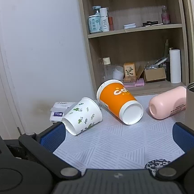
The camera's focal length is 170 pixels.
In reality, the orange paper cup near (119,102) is 7 cm wide.
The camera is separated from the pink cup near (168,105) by 38 cm.
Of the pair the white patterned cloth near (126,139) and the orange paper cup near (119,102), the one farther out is the orange paper cup.
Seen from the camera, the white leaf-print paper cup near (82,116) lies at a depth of 37 cm.
